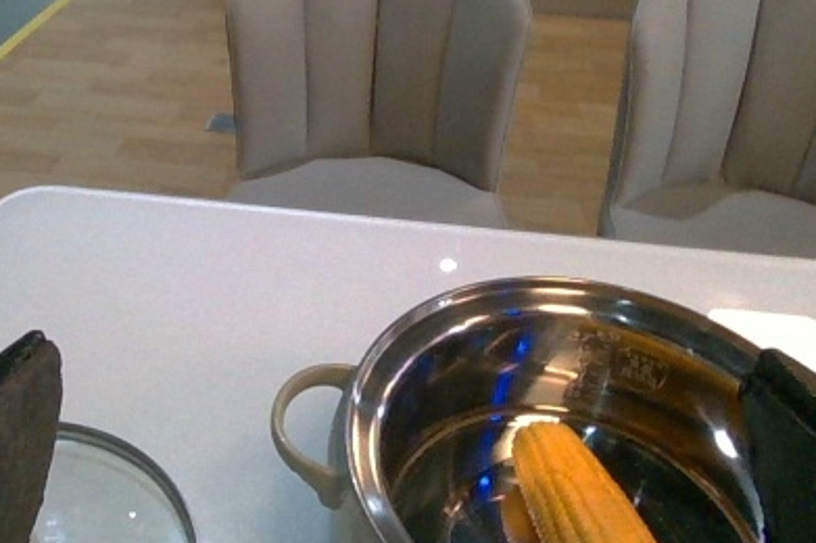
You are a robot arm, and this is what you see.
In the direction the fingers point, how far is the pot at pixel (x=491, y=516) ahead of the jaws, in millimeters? Around 228 millimeters to go.
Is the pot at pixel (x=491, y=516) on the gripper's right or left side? right
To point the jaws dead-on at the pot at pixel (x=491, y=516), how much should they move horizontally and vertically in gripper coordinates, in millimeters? The gripper should go 84 millimeters right and 310 millimeters down.
